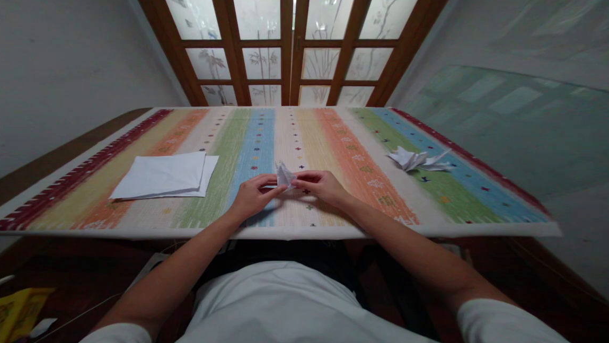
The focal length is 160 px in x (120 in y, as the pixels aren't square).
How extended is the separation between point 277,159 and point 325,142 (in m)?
0.216

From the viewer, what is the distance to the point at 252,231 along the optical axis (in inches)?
13.49

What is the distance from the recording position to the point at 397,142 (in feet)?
2.275

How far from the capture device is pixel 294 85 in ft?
6.740

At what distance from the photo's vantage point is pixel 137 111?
766mm

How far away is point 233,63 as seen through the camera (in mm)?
1739

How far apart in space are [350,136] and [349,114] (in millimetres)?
276

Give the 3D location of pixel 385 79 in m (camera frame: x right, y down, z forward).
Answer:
(0.920, -1.422, 2.094)

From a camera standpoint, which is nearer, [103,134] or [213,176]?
[213,176]

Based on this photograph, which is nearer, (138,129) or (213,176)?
(213,176)

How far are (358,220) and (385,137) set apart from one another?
1.708 ft

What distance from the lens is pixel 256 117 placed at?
78.1 centimetres

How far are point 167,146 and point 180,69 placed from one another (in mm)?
1976

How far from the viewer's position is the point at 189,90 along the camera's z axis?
185.7 cm

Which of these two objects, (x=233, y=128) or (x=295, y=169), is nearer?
(x=295, y=169)

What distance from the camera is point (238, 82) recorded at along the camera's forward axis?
6.263 ft

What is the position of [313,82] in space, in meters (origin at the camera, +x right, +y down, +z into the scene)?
(0.093, -1.419, 2.034)

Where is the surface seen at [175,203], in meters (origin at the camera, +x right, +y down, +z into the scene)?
(-0.321, 0.106, 0.366)

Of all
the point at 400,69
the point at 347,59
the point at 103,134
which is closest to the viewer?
the point at 103,134

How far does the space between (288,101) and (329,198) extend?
233.3cm

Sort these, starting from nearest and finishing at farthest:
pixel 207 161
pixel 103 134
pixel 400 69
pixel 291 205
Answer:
pixel 291 205, pixel 207 161, pixel 103 134, pixel 400 69

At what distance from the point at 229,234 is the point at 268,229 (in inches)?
3.28

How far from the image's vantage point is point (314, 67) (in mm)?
1884
